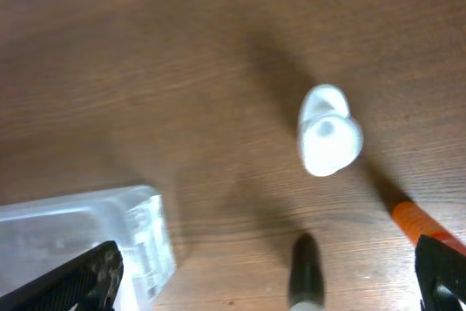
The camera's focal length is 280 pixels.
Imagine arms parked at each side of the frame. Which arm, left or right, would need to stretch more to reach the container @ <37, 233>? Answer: right
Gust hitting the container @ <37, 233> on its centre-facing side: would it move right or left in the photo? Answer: left
